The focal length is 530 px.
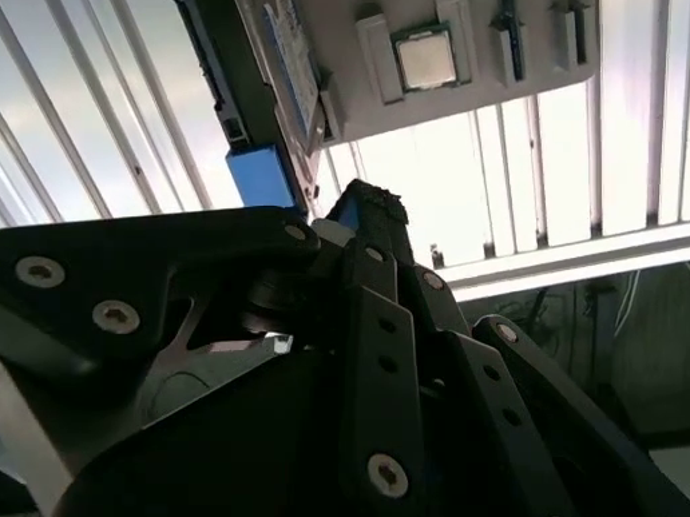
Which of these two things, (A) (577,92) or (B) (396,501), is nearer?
(B) (396,501)

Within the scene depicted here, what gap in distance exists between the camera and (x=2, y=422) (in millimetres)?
72

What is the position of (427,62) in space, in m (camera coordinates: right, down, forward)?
(0.050, -0.119, 0.320)

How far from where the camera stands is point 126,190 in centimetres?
39.2

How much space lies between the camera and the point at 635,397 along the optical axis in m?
1.633

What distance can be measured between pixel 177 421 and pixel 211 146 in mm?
328

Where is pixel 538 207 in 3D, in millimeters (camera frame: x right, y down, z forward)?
(144, -38, 396)

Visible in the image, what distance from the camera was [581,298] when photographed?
1.438 metres

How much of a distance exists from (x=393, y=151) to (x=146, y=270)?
304 millimetres

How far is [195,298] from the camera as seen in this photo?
97 millimetres

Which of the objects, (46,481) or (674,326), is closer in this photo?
(46,481)

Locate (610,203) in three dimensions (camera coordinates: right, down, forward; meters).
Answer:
(0.194, -0.040, 0.388)

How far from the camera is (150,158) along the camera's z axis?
1.240 feet

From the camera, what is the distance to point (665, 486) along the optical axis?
8.9cm

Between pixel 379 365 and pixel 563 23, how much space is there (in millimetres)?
289

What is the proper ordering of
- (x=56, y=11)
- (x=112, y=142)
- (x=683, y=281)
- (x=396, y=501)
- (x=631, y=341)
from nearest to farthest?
(x=396, y=501) < (x=56, y=11) < (x=112, y=142) < (x=683, y=281) < (x=631, y=341)

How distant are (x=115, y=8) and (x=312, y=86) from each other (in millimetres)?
145

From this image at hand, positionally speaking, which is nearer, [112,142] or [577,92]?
[577,92]

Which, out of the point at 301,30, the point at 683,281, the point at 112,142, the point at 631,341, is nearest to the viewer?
the point at 301,30

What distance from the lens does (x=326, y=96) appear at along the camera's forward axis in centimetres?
30.8

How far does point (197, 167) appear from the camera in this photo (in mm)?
381

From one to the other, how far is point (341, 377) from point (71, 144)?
36.7 centimetres
